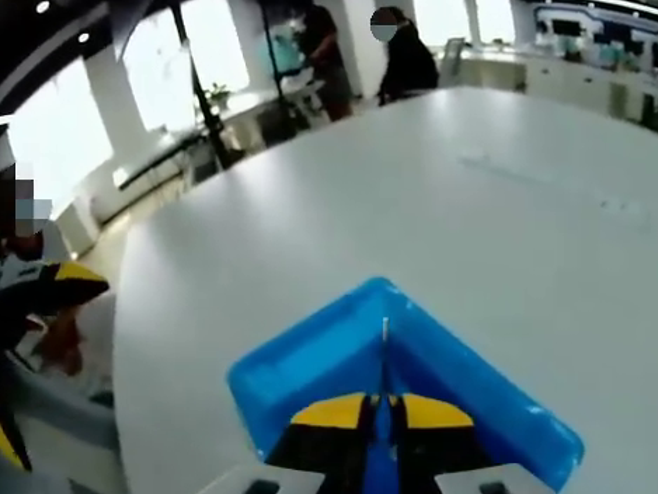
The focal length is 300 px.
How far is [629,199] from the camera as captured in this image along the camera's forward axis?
0.245m

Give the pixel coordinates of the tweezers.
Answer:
(386,361)

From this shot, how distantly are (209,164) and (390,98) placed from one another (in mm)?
1394

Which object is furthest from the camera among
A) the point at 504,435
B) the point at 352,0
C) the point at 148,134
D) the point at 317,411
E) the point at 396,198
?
the point at 148,134

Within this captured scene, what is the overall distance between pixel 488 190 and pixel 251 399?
35.5 centimetres

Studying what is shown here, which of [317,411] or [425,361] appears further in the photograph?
[425,361]

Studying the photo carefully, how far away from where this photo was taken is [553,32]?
262.0 cm

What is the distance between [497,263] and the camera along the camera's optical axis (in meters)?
0.246

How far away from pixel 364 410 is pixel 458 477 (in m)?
0.042

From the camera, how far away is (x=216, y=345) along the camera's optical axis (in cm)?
26.2

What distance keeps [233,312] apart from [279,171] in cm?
34.9

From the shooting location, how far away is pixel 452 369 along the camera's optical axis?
0.154 m

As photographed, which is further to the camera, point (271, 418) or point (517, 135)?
point (517, 135)

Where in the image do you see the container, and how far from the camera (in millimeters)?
(307, 369), 199 millimeters

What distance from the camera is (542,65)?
5.145 feet

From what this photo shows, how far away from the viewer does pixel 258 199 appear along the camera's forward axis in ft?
1.609

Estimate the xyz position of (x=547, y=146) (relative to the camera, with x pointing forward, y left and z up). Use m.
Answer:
(0.404, -0.384, 0.186)

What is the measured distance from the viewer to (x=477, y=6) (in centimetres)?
335.8

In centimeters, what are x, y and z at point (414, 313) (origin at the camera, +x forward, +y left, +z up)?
(16.9, -5.0, -4.0)
